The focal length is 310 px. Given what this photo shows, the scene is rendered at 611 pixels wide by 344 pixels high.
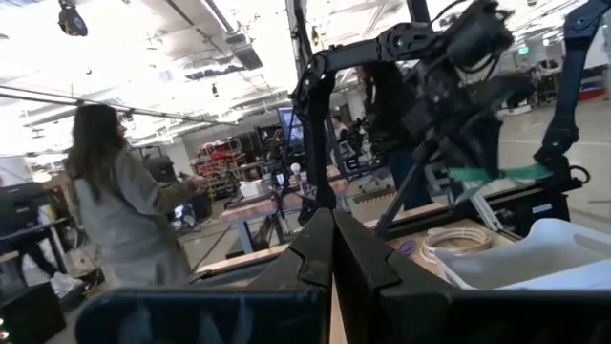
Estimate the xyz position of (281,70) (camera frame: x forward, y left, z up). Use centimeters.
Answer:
(483.3, 41.5, 163.1)

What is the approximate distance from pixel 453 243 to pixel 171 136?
16.270 ft

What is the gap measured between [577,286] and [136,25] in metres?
4.406

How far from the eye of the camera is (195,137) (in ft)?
16.162

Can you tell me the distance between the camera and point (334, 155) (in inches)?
83.56

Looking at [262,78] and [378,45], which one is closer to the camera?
[378,45]

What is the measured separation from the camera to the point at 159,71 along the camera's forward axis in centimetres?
452.4

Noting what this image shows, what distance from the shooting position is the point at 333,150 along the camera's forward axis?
211.8cm

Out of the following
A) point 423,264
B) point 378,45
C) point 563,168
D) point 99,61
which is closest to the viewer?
point 378,45

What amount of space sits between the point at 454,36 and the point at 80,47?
174.45 inches

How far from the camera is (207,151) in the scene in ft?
16.215

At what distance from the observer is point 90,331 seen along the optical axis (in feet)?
0.115

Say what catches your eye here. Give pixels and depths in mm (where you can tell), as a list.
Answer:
- bin (535,253): 477 mm
- green cable (521,174)

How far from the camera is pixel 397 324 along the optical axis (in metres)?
0.052

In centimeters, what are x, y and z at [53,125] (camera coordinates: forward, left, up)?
(441.5, 366.3, 70.6)

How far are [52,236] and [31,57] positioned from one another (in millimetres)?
2074

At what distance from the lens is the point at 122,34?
142.85 inches

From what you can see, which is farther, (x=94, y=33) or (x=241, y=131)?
(x=241, y=131)
